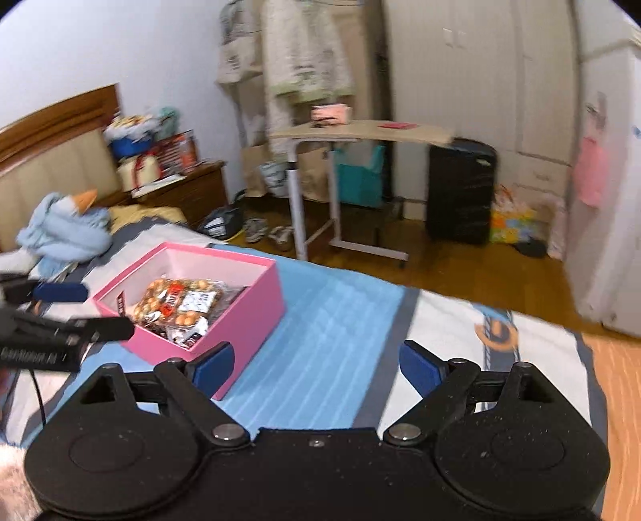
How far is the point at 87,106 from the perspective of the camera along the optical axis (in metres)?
0.87

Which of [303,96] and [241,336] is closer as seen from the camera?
[241,336]

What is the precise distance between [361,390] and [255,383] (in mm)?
148

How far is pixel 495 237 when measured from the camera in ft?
4.67

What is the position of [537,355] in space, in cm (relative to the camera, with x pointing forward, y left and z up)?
(36.3, -34.5, -11.7)

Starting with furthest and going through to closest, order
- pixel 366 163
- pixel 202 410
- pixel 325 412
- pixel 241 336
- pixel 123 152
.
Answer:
pixel 366 163 > pixel 123 152 > pixel 241 336 > pixel 325 412 > pixel 202 410

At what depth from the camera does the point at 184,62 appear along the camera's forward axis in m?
1.24

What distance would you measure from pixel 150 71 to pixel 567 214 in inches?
92.07

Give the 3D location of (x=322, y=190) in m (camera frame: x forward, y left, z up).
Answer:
(1.558, -0.031, 0.484)

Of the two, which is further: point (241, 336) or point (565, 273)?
point (565, 273)

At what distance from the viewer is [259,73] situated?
1408 mm

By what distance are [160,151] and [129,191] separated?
27.5 centimetres

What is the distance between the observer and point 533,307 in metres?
1.03

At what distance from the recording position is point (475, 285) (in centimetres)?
119.3

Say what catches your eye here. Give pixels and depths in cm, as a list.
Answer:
- bed (341,316): 49.4 cm

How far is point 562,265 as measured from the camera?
122.8 centimetres

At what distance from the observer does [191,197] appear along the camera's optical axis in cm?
120.7

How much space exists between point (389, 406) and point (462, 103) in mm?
1531
